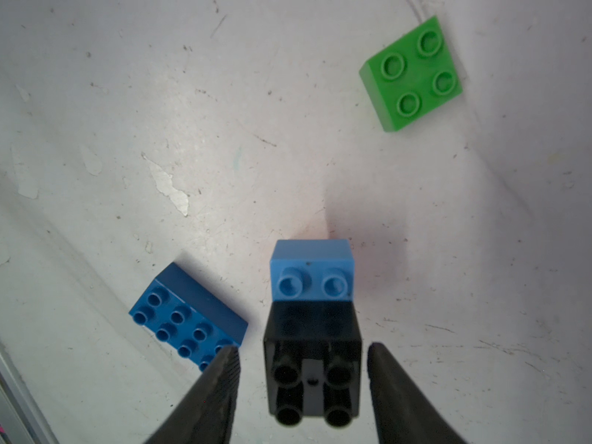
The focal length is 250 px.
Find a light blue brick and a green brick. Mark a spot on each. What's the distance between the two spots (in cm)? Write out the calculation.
Light blue brick: pixel (310, 265), depth ≈ 9.4 cm
Green brick: pixel (409, 76), depth ≈ 10.8 cm
Gap in the image plane ≈ 8.6 cm
Depth gap = 10.8 - 9.4 = 1.4 cm
Total distance = sqrt(gap in the image plane^2 + depth gap^2) = sqrt(8.6^2 + 1.4^2) = 8.7 cm
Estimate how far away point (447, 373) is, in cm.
17.3
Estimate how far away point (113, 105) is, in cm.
13.6
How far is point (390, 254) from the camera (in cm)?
15.1
